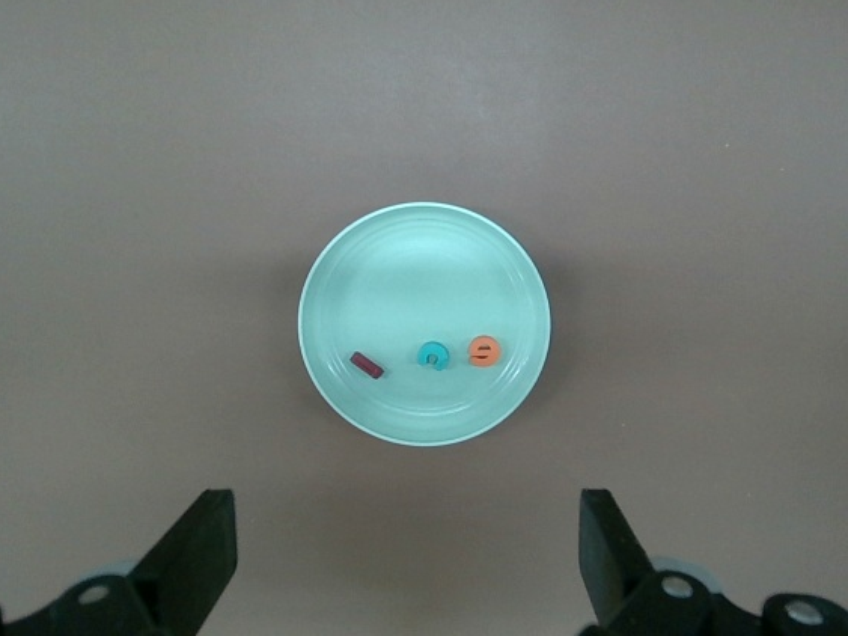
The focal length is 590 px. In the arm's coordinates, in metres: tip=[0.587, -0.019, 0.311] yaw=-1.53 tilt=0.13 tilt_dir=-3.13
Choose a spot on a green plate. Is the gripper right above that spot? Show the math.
Green plate: pixel (416, 275)
Going straight down, the gripper lands at: (434, 273)
Offset right in the picture ≈ -0.015 m
Offset up in the picture ≈ 0.000 m
Picture right, in the arm's axes = (cos(yaw), sin(yaw)) = (cos(-1.53), sin(-1.53)) = (0.041, -0.999)
Picture up, in the arm's axes = (-sin(yaw), cos(yaw)) = (0.999, 0.041)
Move = offset right * picture right + offset up * picture up = -0.015 * (0.041, -0.999) + 0.000 * (0.999, 0.041) = (-0.001, 0.015) m
Goal = tip + move = (0.587, -0.019) + (-0.001, 0.015) = (0.586, -0.004) m
Length of the move = sqrt((-0.001)^2 + 0.015^2) = 0.015 m
Lined up (within 0.02 m)? 0.015 < 0.02, so yes
